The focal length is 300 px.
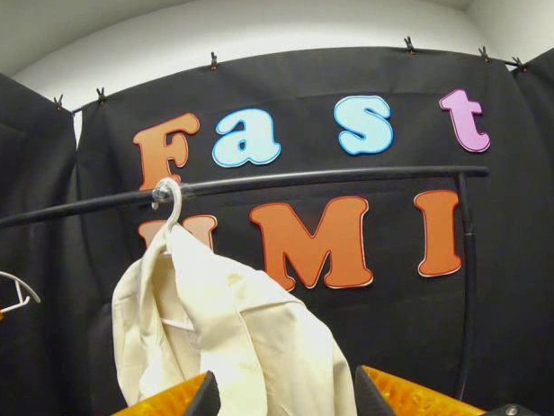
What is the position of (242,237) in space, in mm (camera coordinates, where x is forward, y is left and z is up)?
(983, 120, -114)

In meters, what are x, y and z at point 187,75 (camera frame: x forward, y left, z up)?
(1.099, 0.386, 0.672)

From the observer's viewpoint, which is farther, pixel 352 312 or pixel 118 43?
pixel 118 43

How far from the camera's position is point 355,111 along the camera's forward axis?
0.974m

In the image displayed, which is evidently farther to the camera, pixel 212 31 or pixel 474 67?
pixel 212 31

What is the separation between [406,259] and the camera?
898 millimetres

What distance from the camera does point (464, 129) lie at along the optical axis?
35.53 inches

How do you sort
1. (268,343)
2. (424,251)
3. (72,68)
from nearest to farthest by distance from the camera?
(268,343), (424,251), (72,68)

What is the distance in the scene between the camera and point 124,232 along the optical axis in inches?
41.64

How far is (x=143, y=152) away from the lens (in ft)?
3.505

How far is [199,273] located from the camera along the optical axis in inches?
10.89

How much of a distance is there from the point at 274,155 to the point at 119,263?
0.803 meters

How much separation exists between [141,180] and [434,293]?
121.1 cm

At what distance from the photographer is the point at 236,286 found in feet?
0.853

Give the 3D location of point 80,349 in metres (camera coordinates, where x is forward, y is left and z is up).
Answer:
(0.835, 0.817, -0.628)

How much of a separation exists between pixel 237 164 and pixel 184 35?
921 mm

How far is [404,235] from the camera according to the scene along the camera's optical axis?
907mm

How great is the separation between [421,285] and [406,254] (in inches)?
5.58

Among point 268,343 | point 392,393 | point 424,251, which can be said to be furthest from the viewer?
point 424,251

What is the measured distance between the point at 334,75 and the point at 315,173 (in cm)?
85.4

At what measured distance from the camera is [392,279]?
2.947ft

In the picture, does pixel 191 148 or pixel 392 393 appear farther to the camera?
pixel 191 148

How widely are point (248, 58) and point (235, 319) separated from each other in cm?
118.9
